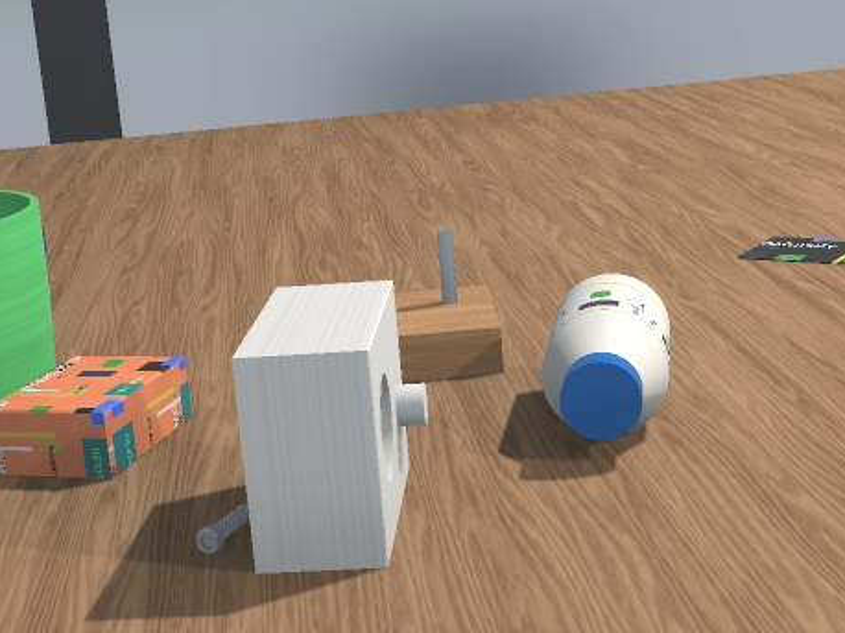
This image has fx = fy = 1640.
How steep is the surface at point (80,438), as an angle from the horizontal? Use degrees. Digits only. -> 90
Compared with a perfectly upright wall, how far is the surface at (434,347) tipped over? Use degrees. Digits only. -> 0
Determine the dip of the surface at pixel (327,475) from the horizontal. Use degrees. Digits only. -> 90
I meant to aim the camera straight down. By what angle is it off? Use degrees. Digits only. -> 76
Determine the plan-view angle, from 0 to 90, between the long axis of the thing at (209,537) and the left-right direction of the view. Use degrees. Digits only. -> 69
